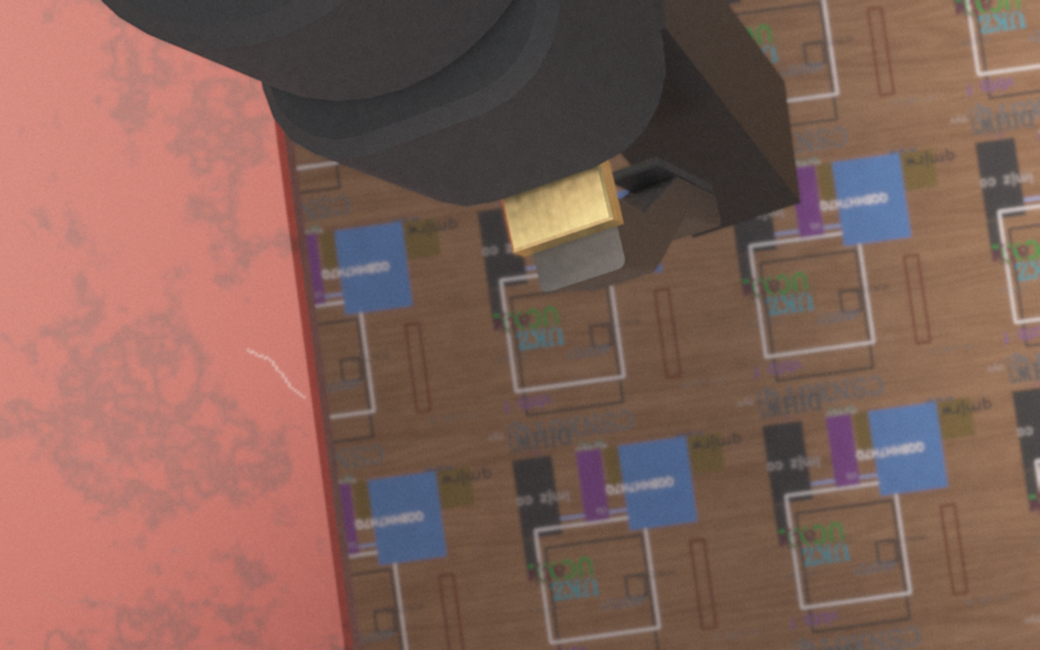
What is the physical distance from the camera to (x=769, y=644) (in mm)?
1415

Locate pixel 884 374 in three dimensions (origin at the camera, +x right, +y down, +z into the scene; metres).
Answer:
(0.220, 0.030, 1.424)

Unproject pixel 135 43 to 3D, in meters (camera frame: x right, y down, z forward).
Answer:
(-0.099, -0.072, 0.606)

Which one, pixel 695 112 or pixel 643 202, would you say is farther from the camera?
pixel 695 112

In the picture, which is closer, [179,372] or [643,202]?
[643,202]

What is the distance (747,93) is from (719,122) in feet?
0.054

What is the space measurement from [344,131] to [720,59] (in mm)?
139

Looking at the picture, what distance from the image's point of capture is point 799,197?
532 millimetres

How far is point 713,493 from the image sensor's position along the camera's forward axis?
4.659 ft

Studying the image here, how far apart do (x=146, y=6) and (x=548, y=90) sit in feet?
0.225

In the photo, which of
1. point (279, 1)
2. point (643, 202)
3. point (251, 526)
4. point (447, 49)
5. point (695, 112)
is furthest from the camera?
point (251, 526)

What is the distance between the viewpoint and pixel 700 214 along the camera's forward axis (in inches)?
19.21

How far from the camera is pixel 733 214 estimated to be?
534 mm

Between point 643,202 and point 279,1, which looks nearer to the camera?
point 279,1

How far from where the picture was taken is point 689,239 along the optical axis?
142.8cm

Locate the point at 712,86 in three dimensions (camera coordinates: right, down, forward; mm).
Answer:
(41, -50, 496)

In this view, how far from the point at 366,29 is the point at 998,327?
1114 mm

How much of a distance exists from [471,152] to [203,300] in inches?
8.48

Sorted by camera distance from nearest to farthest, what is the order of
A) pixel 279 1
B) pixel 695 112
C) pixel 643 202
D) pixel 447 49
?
pixel 279 1 < pixel 447 49 < pixel 643 202 < pixel 695 112

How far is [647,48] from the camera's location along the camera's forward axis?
414 mm

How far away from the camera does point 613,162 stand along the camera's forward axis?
143.1 centimetres

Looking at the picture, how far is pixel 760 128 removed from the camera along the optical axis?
0.520 metres
